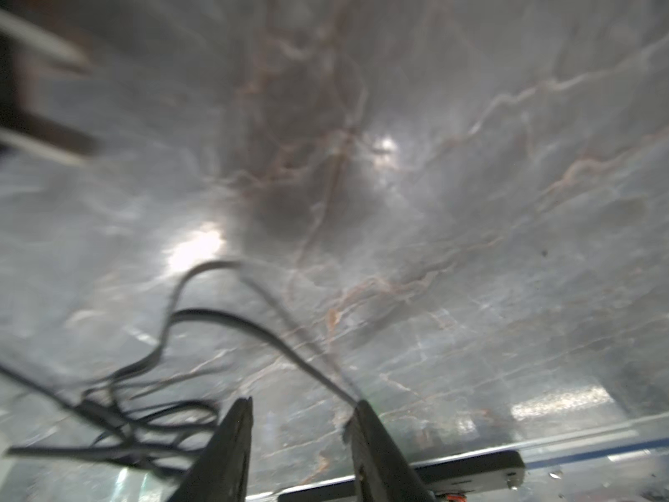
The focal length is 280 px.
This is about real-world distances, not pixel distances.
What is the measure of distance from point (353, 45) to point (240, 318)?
0.236ft

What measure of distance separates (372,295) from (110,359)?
92 millimetres

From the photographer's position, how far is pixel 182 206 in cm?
5.8

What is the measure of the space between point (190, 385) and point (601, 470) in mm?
348

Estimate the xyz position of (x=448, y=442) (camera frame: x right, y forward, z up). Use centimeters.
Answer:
(7.2, 19.0, -11.6)

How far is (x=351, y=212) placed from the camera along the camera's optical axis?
6.7cm

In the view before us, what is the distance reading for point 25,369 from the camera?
8.7 cm

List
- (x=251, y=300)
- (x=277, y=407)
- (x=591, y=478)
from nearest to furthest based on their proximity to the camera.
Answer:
(x=251, y=300) < (x=277, y=407) < (x=591, y=478)

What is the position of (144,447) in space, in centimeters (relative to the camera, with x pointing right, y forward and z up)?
(-9.6, 13.1, -9.3)

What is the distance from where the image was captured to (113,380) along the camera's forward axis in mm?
97

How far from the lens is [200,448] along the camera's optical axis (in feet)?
0.477

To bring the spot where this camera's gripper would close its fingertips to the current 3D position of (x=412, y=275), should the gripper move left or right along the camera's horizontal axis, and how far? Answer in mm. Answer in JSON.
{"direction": "right", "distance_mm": 33}

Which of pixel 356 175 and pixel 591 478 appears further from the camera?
pixel 591 478

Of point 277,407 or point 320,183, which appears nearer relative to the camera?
point 320,183

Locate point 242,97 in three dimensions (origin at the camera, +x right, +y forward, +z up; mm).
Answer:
(-16, 48, 25)

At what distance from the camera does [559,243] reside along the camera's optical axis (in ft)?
0.273

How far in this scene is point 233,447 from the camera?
68mm

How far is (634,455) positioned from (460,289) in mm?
274

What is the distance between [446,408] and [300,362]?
0.302 ft

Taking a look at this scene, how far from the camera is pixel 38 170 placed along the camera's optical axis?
4.8cm

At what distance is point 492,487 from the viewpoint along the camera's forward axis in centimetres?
24.4

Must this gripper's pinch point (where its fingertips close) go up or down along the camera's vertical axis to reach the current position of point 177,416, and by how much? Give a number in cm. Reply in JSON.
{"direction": "down", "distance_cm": 2.1}

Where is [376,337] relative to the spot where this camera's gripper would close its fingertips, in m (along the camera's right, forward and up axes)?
(0.026, 0.008, 0.022)

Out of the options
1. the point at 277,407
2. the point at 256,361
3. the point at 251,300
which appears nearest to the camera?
the point at 251,300

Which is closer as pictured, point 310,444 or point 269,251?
point 269,251

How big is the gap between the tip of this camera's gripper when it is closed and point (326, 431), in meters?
0.076

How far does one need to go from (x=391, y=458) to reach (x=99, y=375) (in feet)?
0.339
